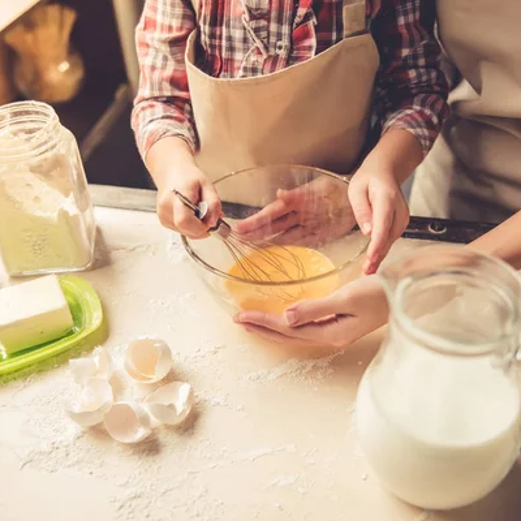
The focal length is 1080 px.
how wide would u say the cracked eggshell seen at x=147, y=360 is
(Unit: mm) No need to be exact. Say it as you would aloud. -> Forty-four millimetres.
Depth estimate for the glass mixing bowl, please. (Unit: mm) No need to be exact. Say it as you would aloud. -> One thousand two hundred forty-eight millimetres.
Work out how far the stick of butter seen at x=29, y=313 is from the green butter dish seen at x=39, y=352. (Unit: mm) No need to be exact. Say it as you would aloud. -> Forty-three millimetres.
